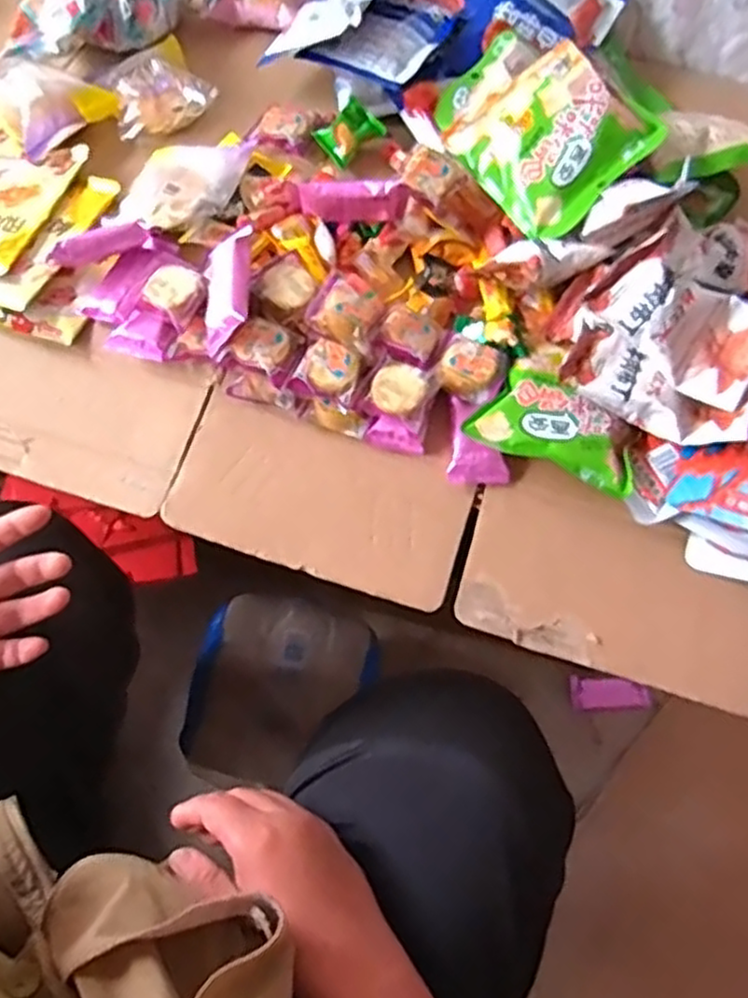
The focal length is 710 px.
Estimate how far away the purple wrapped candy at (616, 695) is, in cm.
92.9
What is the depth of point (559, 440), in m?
0.503
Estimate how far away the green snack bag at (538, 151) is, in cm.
59.4
